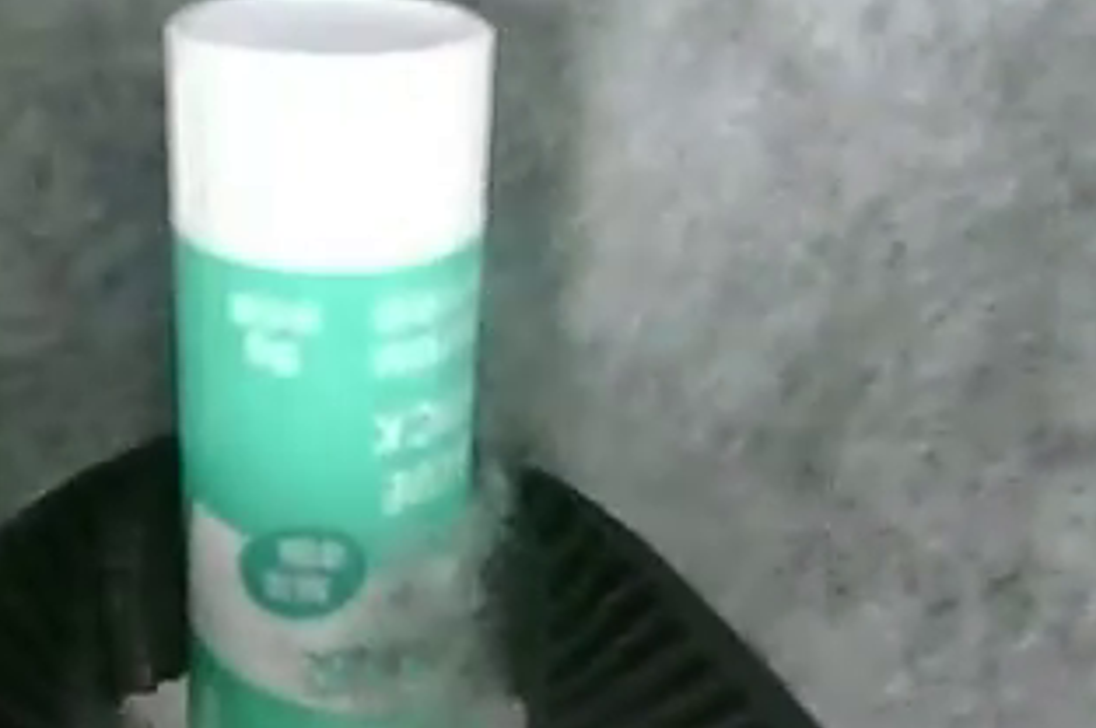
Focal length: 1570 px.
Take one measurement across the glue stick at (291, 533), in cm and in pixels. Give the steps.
Actual size: about 1.8 cm
Edges: (190, 533), (467, 533)
Apparent size = 467 - 190 = 277 px
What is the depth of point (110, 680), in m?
0.104
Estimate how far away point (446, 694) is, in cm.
10.6
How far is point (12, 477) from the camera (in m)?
0.119
